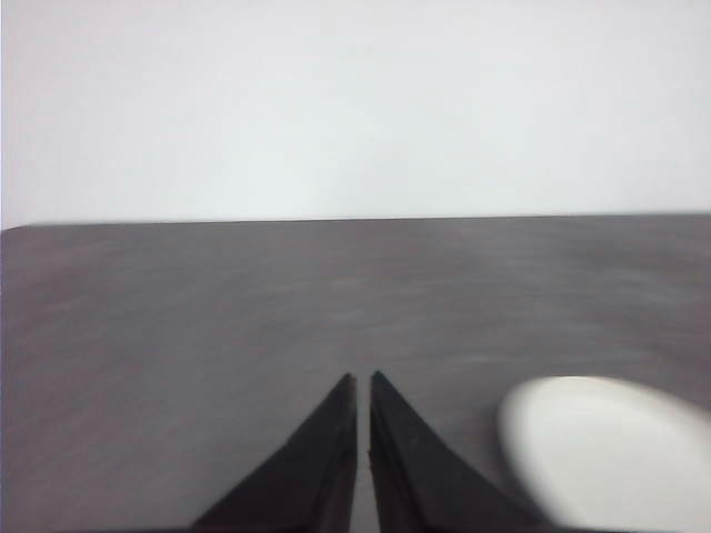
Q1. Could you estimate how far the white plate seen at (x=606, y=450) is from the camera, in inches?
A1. 16.0 inches

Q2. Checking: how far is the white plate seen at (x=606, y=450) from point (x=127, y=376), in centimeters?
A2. 40.7 centimeters

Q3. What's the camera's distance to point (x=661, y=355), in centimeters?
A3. 53.8 centimeters

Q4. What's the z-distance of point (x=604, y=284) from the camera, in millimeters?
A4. 673 millimeters

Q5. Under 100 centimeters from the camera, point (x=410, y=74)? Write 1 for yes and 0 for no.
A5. 1

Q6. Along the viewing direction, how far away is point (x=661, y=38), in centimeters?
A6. 77.0 centimeters

